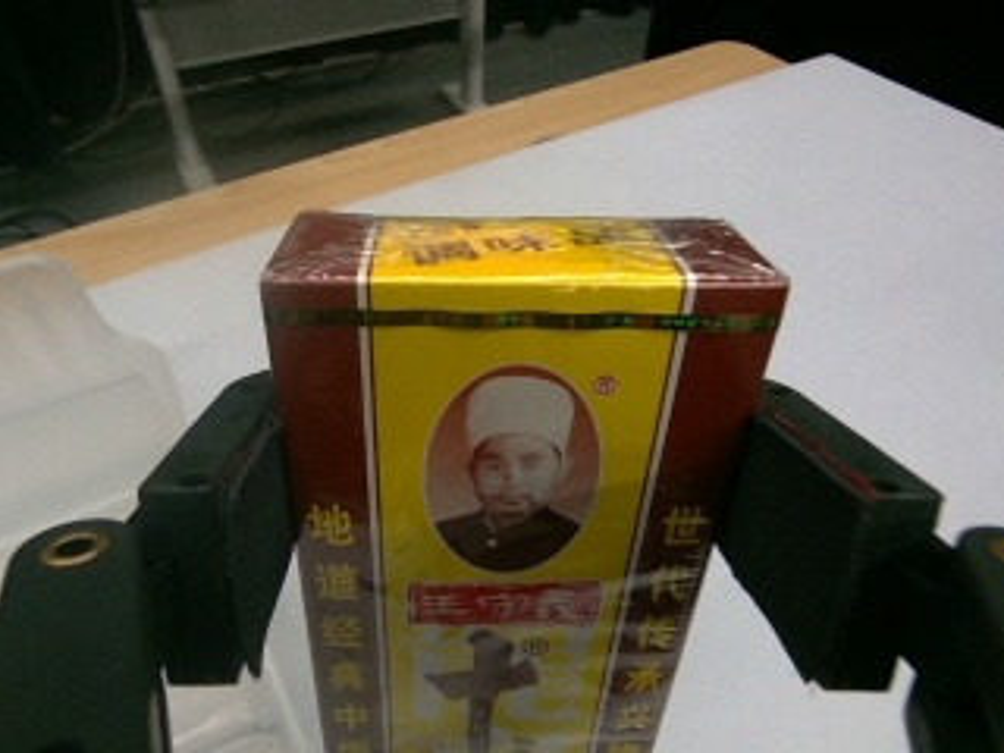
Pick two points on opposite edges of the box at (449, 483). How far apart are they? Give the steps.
True size ≈ 5.6 cm
Edges: (290, 483), (726, 483)
Size in the image = 726 - 290 = 436 px
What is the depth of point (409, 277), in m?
0.075
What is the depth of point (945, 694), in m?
0.062
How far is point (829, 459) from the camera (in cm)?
7.3
